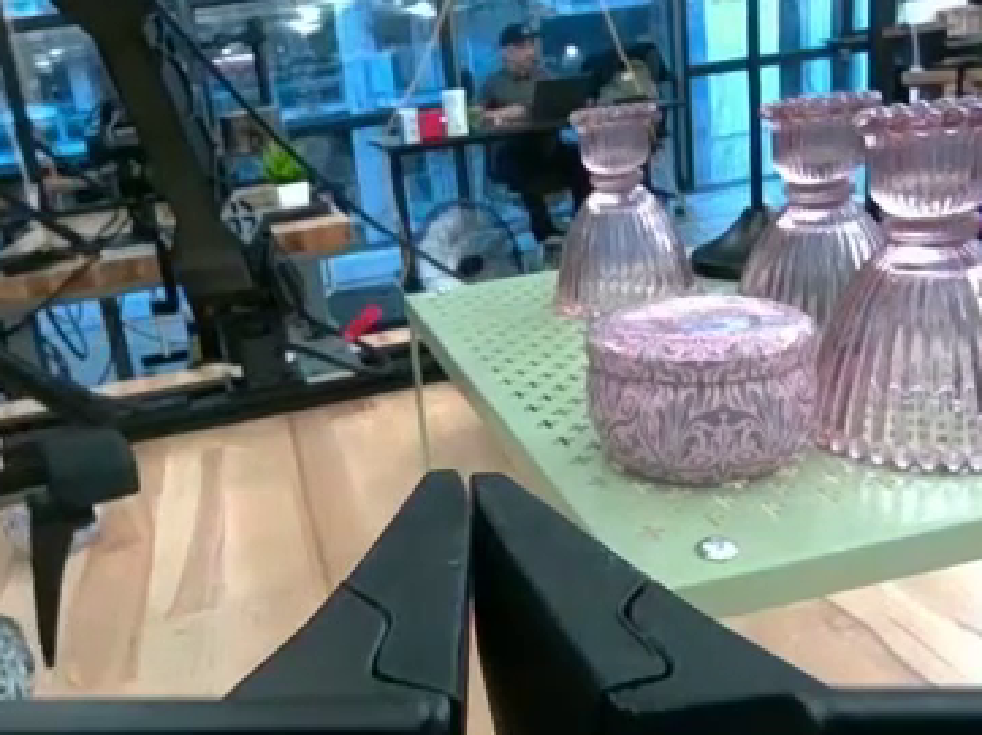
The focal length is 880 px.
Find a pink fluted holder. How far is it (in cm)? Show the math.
Location: (937, 375)
Opposite edges: (904, 105), (947, 469)
Size in the image = √((947 - 904)² + (469 - 105)²) = 367 px
Physical size ≈ 9.7 cm
Distance = focal length · physical size / size in the image = 880 · 9.7 / 367 = 23.3 cm
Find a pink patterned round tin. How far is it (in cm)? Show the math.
Location: (703, 359)
Opposite edges: (590, 390), (815, 390)
Size in the image = 815 - 590 = 225 px
Physical size ≈ 6.0 cm
Distance = focal length · physical size / size in the image = 880 · 6.0 / 225 = 23.5 cm
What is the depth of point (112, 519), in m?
0.590
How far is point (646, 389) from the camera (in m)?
0.235
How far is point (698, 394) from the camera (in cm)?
22.8
